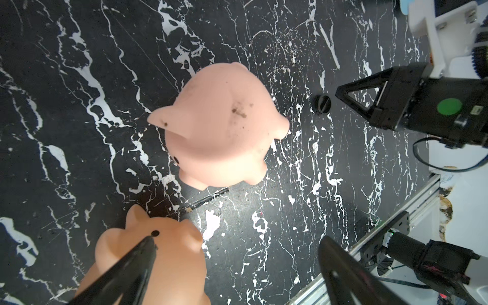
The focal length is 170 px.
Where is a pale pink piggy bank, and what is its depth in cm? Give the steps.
Location: (222, 122)
Edge pixels: (176, 162), (271, 98)
Apparent size = sqrt((271 - 176)**2 + (162 - 98)**2) = 115 px
True size ~ 9.1 cm
Depth = focal length * true size / apparent size = 170 * 9.1 / 115 = 13.5 cm
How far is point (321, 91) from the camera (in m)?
0.30
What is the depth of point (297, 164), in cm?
29.4
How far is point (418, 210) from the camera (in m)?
0.51
